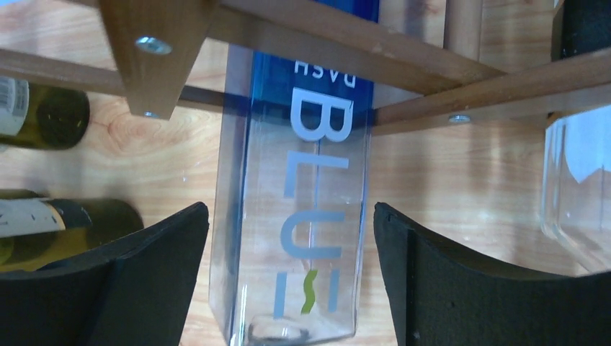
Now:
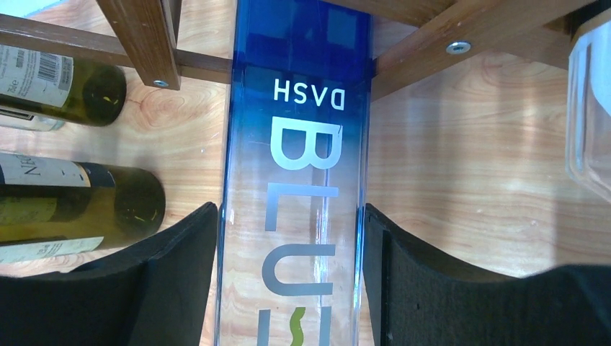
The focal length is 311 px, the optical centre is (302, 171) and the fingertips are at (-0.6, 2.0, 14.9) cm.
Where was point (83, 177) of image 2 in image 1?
[56, 219]
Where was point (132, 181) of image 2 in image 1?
[105, 214]
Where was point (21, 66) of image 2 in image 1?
out of view
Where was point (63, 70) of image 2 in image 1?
[18, 94]
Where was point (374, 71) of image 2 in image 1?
[375, 121]
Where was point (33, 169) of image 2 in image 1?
[0, 217]
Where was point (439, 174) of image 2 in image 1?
[416, 198]
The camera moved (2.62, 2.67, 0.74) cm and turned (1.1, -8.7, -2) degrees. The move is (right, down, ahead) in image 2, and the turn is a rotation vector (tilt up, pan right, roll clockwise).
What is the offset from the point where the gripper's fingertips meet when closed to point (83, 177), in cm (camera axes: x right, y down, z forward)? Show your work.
Match in image 1: (56, 219)
Lens distortion: small
Corrected for the turn = (56, 219) rotated by (-1.1, 8.7, 2) degrees = (123, 213)
Disparity in x = 123 - 83 = 40 px
Pixels from centre = 123 - 302 = -179 px
Depth = (focal length * move right - pixels from centre * move ahead) / disparity = (311 * 2.62 - (-179) * 0.74) / 40 = (814.82 - (-132.46)) / 40 = 947.28 / 40 = 23.7 cm
Right of the camera: about -17.0 cm
Down from the camera: about 0.5 cm
Offset = (right, down, depth) - fingertips = (-17.0, 0.5, 23.7) - (-0.6, 2.0, 14.9) = (-16.4, -1.5, 8.8) cm
Between the fingers? no
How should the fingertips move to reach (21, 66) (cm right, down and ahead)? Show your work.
Match in image 1: out of view, so can't triangulate
Depth by eye: about 24.7 cm
Right of the camera: about -22.6 cm
Down from the camera: about -8.4 cm
Offset = (right, down, depth) - fingertips = (-22.6, -8.4, 24.7) - (-0.6, 2.0, 14.9) = (-22.0, -10.4, 9.8) cm
Between the fingers? no
